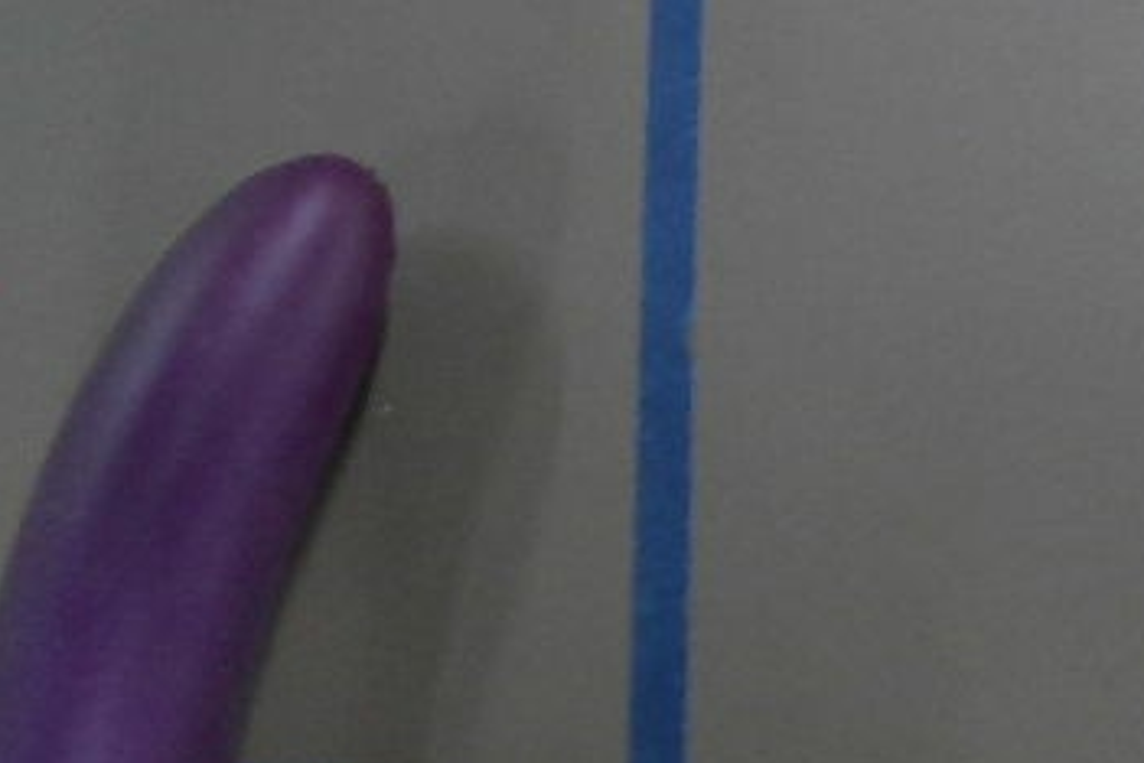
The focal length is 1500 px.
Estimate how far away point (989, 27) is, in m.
0.277
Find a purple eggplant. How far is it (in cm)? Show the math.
Position in the image: (177, 484)
Opposite edges: (12, 562), (266, 636)
Size in the image = √((266 - 12)² + (636 - 562)²) = 265 px
True size ≈ 4.0 cm
Distance = focal length × true size / size in the image = 1500 × 4.0 / 265 = 22.6 cm
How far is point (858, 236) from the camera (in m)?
0.271
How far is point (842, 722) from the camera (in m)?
0.253
